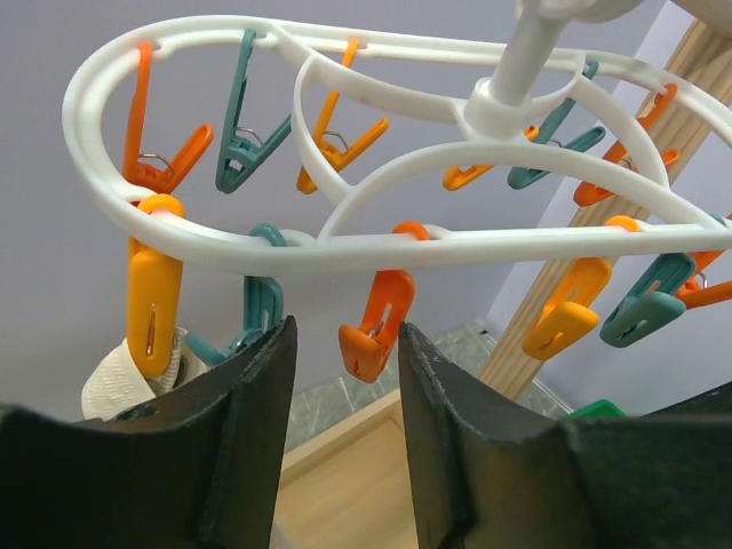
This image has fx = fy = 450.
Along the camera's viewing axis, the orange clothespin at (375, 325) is 17.2cm out.
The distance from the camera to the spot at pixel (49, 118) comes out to 28.4cm.
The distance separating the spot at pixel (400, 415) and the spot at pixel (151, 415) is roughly 59.4cm.
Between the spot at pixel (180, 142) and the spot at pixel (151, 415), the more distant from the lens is the spot at pixel (180, 142).
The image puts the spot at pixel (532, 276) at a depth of 85.0cm.
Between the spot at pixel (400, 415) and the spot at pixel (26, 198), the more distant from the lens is the spot at pixel (400, 415).
